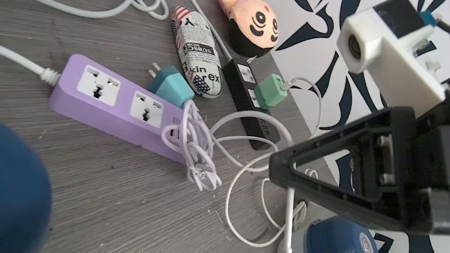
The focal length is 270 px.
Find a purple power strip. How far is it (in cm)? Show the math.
Position in the image: (95, 97)
Edge pixels: (114, 136), (136, 85)
Size in pixels = √((136 − 114)² + (136 − 85)²) = 56 px
Actual size ≈ 5.6 cm
Distance from the camera = focal length × actual size ÷ size in pixels = 270 × 5.6 ÷ 56 = 27.0 cm
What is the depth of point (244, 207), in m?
0.383
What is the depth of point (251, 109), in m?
0.461
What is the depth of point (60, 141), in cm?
24.5
